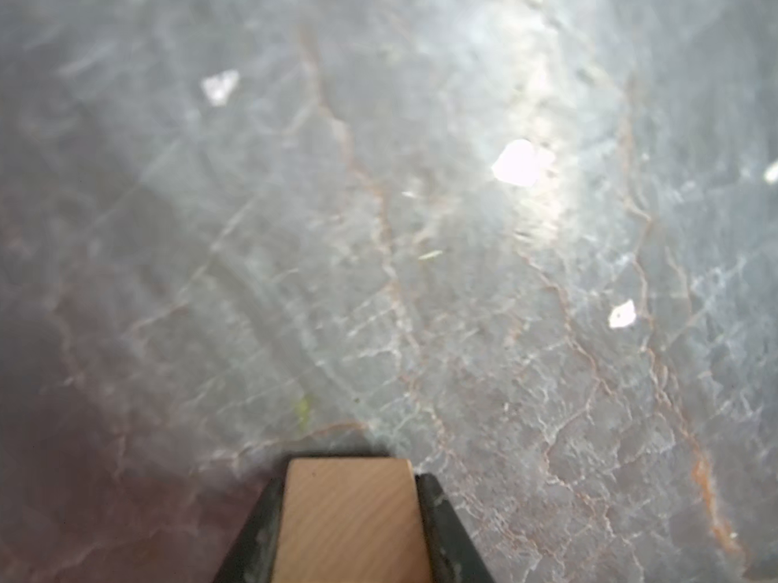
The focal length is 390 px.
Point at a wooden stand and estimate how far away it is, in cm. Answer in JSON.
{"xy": [352, 575], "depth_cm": 7.2}
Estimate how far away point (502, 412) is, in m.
0.103
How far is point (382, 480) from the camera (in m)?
0.089
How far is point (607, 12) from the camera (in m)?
0.073
